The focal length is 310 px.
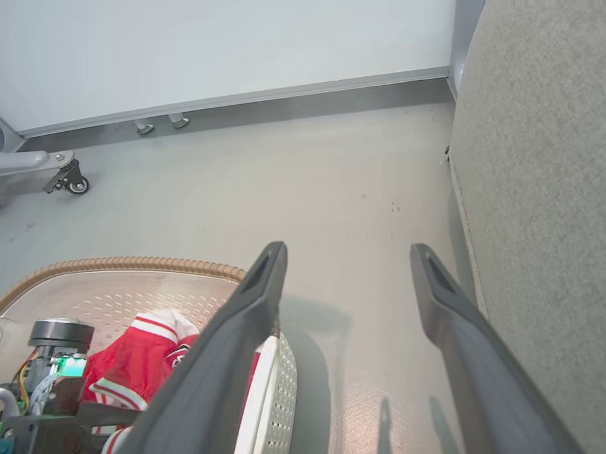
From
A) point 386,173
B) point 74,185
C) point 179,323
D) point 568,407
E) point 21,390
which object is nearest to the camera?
point 568,407

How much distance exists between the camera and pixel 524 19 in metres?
0.161

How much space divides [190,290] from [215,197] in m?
0.272

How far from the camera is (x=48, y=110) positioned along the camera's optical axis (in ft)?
2.206

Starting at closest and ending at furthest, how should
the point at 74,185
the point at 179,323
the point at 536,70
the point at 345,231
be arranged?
the point at 536,70 → the point at 179,323 → the point at 345,231 → the point at 74,185

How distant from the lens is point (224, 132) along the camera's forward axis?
67.0 cm

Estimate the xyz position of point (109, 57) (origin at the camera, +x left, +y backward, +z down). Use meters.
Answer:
(0.339, -0.568, -0.299)

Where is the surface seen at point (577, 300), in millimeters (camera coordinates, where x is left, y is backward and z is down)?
(-106, -107, 29)

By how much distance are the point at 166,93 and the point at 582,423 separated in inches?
27.89

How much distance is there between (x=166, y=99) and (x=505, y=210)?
0.639 metres

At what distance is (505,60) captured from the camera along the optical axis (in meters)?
0.176

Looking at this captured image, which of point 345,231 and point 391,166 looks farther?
point 391,166

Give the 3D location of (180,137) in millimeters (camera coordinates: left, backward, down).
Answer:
(264, -700, -195)

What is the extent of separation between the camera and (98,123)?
69.0cm

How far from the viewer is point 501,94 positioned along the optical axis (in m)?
0.179

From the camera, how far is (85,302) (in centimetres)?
34.8

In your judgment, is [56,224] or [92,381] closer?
[92,381]

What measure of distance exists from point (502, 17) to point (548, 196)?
0.141 metres

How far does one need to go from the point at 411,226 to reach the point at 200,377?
39.3 centimetres

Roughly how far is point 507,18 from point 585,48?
0.294ft

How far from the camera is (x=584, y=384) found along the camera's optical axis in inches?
4.01

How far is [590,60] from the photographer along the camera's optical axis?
11.1 cm

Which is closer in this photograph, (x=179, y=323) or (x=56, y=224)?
(x=179, y=323)
